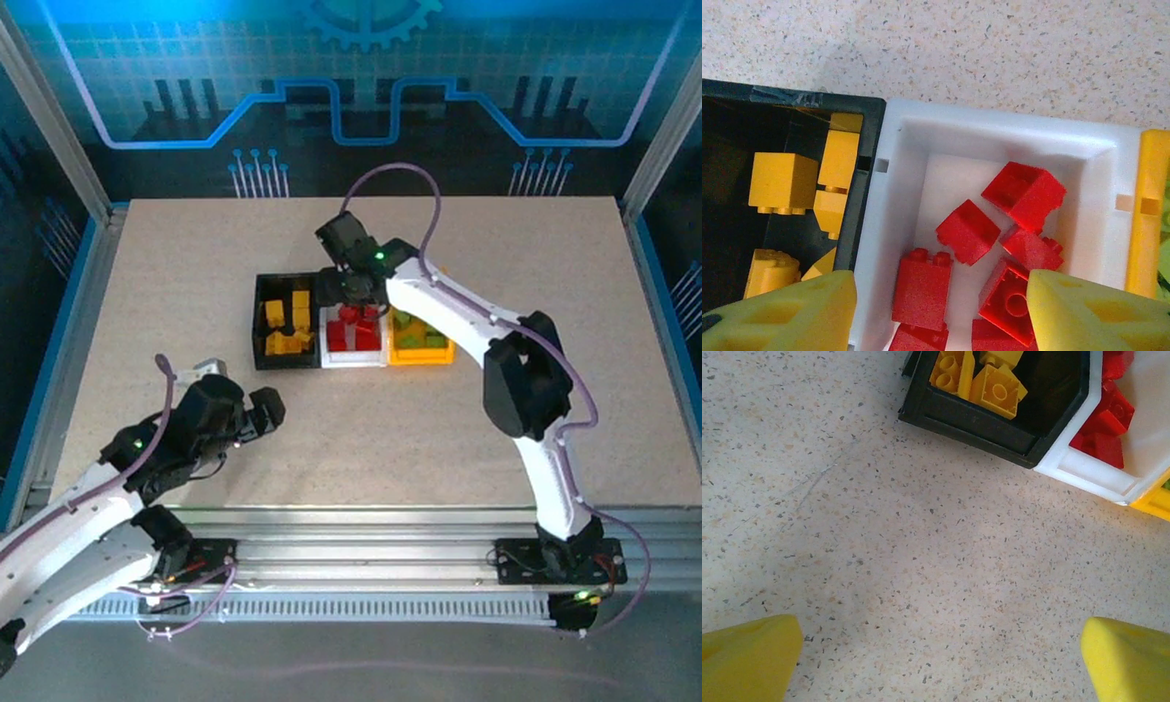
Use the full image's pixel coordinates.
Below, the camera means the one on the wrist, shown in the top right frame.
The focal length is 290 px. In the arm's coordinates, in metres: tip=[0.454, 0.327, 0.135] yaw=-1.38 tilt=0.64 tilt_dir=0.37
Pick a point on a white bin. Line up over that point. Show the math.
White bin: pixel (899, 219)
Going straight down, the gripper lands at: (958, 259)
Error right in the picture ≈ -0.033 m
Error up in the picture ≈ 0.024 m
Picture right, in the arm's axes = (cos(yaw), sin(yaw)) = (cos(-1.38), sin(-1.38)) = (0.190, -0.982)
Picture up, in the arm's axes = (-sin(yaw), cos(yaw)) = (0.982, 0.190)
Move = error right × picture right + error up × picture up = -0.033 × (0.190, -0.982) + 0.024 × (0.982, 0.190) = (0.017, 0.037) m
Goal = tip + move = (0.454, 0.327) + (0.017, 0.037) = (0.471, 0.364) m
Length of the move = √(0.017² + 0.037²) = 0.041 m
Already lined up (within 0.02 m)? 0.041 ≥ 0.02, so no
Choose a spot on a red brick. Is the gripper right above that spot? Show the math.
Red brick: pixel (921, 289)
Going straight down, the gripper lands at: (958, 259)
Error right in the picture ≈ -0.024 m
Error up in the picture ≈ -0.018 m
Picture right, in the arm's axes = (cos(yaw), sin(yaw)) = (cos(-1.38), sin(-1.38)) = (0.190, -0.982)
Picture up, in the arm's axes = (-sin(yaw), cos(yaw)) = (0.982, 0.190)
Move = error right × picture right + error up × picture up = -0.024 × (0.190, -0.982) + (-0.018) × (0.982, 0.190) = (-0.022, 0.020) m
Goal = tip + move = (0.454, 0.327) + (-0.022, 0.020) = (0.432, 0.347) m
Length of the move = √((-0.022)² + 0.020²) = 0.030 m
Lined up (within 0.02 m)? 0.030 ≥ 0.02, so no
